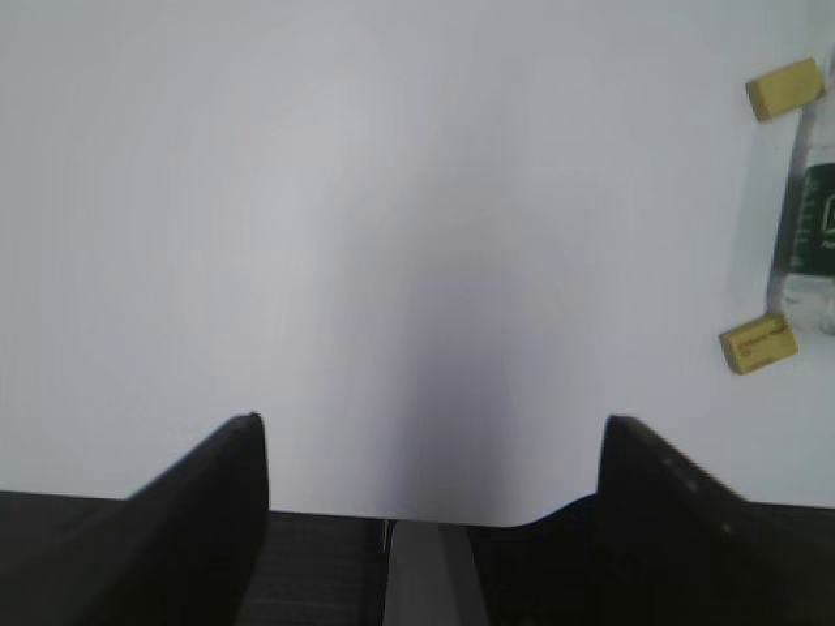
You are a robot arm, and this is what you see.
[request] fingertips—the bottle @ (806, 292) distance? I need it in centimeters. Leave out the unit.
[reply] 26.9
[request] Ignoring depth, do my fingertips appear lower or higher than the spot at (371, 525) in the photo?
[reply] higher
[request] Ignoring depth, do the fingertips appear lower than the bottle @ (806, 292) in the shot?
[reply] yes
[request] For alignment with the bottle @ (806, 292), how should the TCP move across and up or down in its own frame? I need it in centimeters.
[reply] right 18.4; down 4.0
